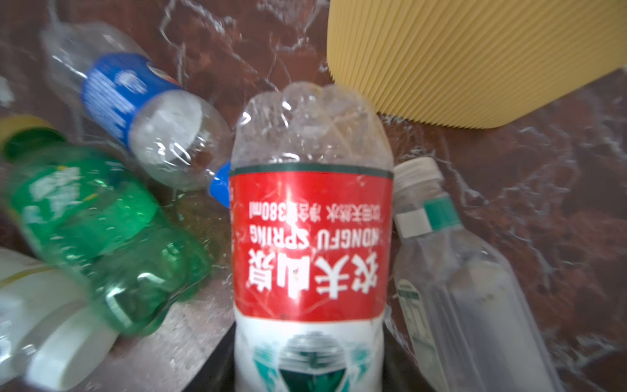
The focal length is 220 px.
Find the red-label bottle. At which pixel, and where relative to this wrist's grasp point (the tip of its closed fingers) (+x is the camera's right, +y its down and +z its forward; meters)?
[311, 244], offset (0.003, -0.039, -0.038)

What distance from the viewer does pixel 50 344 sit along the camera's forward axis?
0.122 meters

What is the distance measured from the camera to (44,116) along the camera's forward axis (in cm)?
18.9

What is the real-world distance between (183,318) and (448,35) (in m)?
0.241

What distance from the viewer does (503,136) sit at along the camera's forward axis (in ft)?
0.670

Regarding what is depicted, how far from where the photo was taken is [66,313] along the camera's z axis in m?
0.134

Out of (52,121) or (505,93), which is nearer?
(505,93)

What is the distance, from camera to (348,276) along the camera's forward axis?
5.8 cm

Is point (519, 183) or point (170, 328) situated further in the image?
point (519, 183)

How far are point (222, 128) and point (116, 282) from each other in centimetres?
10.0

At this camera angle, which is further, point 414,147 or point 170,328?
point 414,147

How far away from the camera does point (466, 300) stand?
12.1 cm

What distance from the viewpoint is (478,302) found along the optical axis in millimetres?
120

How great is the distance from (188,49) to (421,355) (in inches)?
11.73

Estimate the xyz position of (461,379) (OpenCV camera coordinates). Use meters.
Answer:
(0.082, 0.089, 0.115)

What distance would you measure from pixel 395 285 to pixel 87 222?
19.8 cm

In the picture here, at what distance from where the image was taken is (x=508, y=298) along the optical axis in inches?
4.78

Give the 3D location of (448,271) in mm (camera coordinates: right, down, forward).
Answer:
(83, 40, 128)
